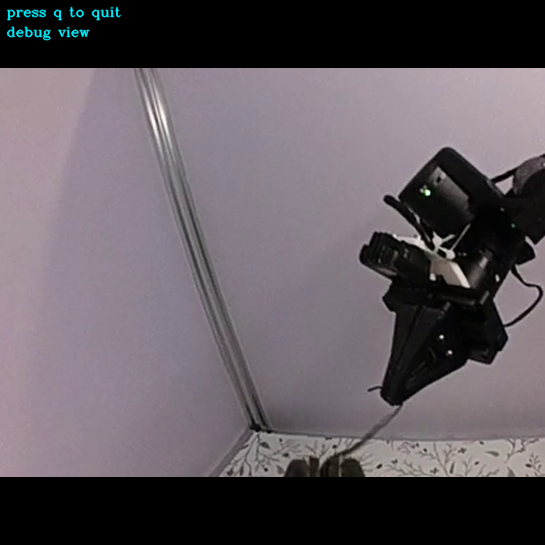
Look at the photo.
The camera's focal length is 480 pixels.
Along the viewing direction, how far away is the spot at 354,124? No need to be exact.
0.69 m
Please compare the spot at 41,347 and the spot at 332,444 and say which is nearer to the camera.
the spot at 41,347
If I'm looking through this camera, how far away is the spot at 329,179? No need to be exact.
0.75 m
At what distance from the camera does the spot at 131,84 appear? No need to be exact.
0.80 m
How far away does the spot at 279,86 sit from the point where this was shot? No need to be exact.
0.73 m
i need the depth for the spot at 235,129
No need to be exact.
0.79 m
